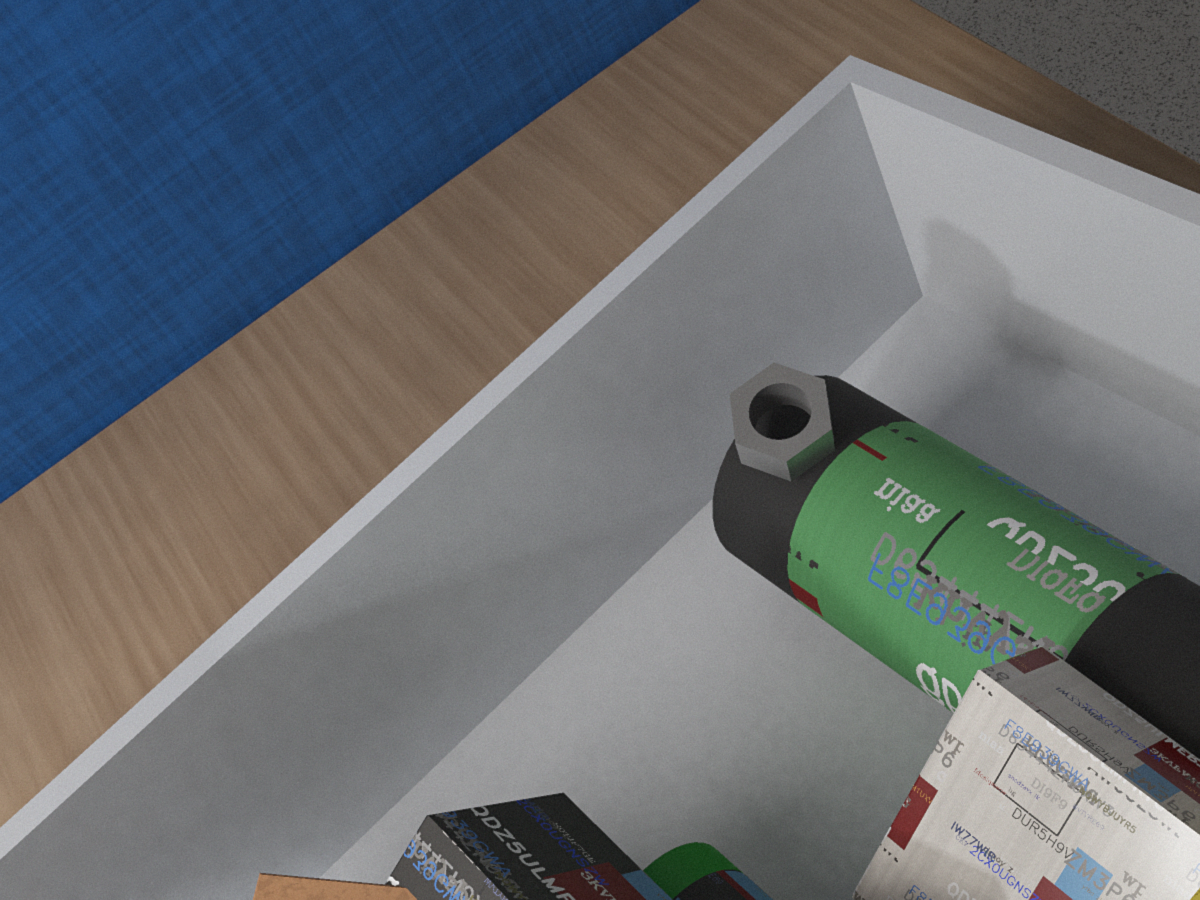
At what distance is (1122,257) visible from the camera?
591 millimetres

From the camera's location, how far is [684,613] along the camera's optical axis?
67.3 cm

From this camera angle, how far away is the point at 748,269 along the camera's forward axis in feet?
2.16

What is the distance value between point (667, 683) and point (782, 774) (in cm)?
6.3

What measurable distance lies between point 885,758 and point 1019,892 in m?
0.13

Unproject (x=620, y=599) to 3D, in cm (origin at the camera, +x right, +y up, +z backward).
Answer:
(0.8, -5.8, -68.9)

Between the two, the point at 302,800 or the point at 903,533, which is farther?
the point at 302,800

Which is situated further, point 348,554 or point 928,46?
point 928,46

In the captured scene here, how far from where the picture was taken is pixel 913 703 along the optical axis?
2.011 feet

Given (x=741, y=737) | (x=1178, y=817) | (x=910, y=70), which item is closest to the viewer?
(x=1178, y=817)

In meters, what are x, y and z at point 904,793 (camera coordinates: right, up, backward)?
(0.102, -0.115, -0.593)

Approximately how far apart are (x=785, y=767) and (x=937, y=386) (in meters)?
0.17

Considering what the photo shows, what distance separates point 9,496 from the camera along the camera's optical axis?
0.88m

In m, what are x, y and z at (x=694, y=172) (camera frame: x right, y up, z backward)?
(0.045, 0.132, -0.838)

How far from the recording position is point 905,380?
27.78 inches

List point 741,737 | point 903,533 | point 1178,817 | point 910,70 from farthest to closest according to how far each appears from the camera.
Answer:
point 910,70
point 741,737
point 903,533
point 1178,817

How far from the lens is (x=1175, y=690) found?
0.50m

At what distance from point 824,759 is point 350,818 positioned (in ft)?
0.58

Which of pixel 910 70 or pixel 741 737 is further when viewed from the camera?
pixel 910 70

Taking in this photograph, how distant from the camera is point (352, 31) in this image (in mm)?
841

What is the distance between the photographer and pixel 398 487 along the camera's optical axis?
0.60 m

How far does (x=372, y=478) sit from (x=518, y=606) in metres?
0.15

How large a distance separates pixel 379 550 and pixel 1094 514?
255mm
